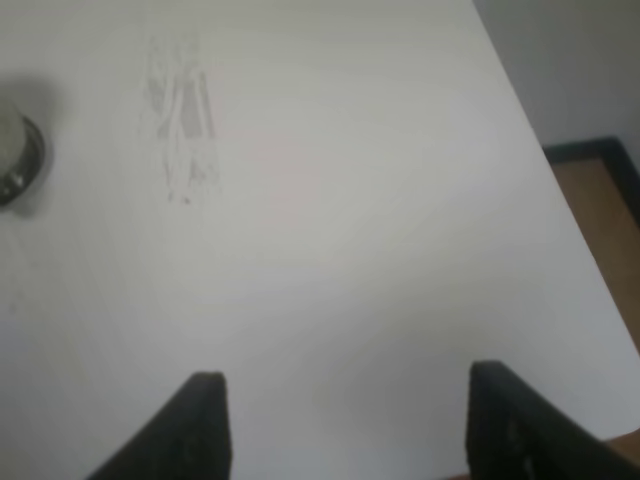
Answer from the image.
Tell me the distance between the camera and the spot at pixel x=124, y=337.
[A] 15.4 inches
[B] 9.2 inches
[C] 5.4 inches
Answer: A
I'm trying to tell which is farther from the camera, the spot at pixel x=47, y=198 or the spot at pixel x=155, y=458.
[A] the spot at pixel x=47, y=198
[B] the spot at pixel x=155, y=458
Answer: A
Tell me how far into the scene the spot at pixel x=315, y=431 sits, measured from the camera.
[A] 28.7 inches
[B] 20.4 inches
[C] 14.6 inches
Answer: C
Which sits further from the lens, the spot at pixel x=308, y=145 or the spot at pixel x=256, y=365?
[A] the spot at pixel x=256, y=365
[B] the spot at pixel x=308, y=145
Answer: B
